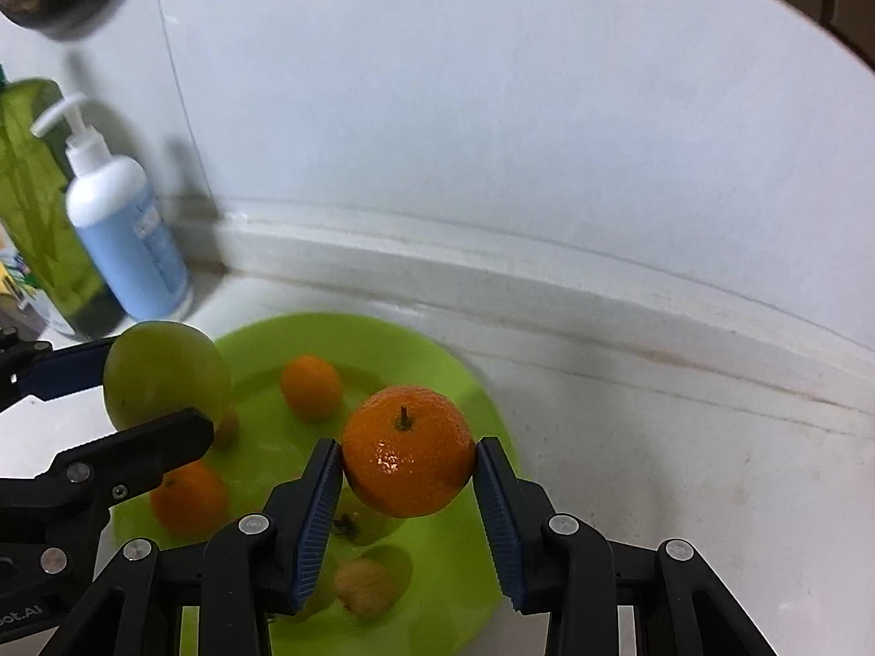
[request] Lowering the maximum range of a depth filter until one of the orange at pixel (406, 439) or the dish soap bottle at pixel (111, 205) is dropped, which goes first? Return JSON.
[reply] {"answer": "the dish soap bottle"}
[request] To bring the camera into contact with one of the orange at pixel (406, 439) or the dish soap bottle at pixel (111, 205), which needs less travel? Return JSON.
[reply] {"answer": "the orange"}
[request] Which way should the dish soap bottle at pixel (111, 205) slide to get farther from the centre of the photo, left or right? Return JSON.
[reply] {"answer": "left"}
